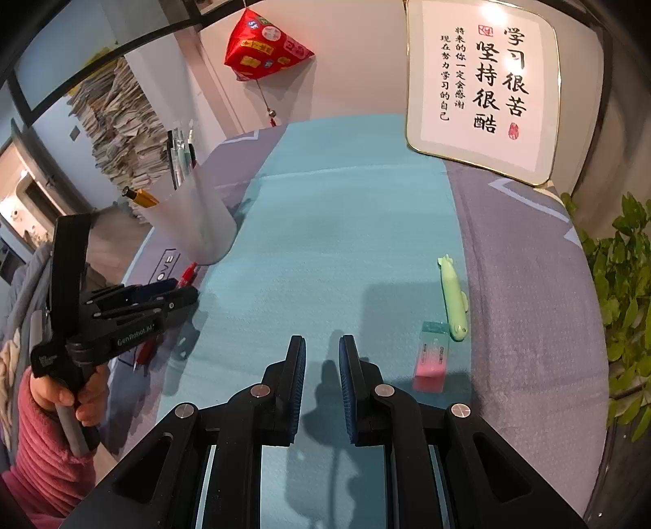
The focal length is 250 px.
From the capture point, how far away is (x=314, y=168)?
30.2cm

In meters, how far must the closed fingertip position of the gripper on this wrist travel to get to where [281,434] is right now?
0.067

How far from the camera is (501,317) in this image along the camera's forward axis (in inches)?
6.02

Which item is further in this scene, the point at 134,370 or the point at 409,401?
the point at 134,370

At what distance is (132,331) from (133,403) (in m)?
0.119

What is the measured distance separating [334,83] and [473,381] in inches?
25.91

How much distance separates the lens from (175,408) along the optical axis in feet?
0.204

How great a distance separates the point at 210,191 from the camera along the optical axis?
0.728ft

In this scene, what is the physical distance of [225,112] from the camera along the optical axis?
591 millimetres

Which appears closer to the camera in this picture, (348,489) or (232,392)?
(348,489)

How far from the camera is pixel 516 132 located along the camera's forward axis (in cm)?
18.4

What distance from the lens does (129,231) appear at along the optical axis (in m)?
1.504

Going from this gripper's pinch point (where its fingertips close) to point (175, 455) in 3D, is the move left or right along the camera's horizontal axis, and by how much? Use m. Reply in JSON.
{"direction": "left", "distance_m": 0.039}

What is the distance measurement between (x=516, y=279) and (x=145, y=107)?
1.150 m

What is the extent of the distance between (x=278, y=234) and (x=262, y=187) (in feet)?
0.326

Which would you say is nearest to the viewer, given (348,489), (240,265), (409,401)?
(409,401)

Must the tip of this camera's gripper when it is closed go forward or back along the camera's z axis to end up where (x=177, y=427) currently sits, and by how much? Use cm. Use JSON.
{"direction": "back", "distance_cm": 7.5}

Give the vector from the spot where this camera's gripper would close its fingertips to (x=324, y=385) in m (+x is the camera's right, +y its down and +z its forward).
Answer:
(0.000, 0.038, 0.033)

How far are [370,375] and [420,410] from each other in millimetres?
28

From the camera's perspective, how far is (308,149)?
33.5 cm

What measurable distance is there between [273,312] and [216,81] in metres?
0.722

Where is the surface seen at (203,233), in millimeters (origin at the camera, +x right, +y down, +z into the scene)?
(-119, -44, 225)

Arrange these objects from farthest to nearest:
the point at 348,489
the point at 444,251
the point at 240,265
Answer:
the point at 240,265 > the point at 444,251 > the point at 348,489

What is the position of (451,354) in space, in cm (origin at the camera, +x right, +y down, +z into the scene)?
(8.8, 5.3, 15.1)

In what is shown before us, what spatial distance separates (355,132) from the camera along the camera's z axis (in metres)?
0.336

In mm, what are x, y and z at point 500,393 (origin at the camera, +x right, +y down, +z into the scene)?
(120, 78, 125)

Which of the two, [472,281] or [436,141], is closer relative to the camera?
[472,281]
